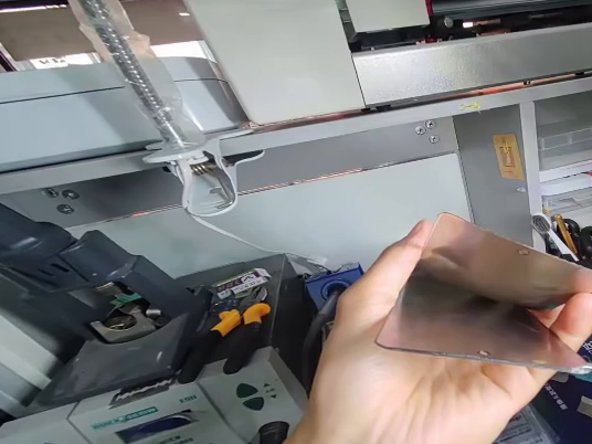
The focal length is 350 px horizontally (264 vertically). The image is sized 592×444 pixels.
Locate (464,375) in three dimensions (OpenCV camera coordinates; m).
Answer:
(0.072, 0.092, 0.145)

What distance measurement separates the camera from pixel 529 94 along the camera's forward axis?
25.9cm

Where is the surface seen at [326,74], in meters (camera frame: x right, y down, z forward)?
(0.021, -0.141, 0.264)

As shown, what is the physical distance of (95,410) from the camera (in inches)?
13.19

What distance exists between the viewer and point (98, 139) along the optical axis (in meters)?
0.34

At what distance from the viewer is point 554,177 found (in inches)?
12.28

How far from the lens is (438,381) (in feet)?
0.47

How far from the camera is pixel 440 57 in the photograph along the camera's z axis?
0.26m

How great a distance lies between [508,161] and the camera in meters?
0.33

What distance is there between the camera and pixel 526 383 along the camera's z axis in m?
0.13

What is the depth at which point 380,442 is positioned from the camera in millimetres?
122
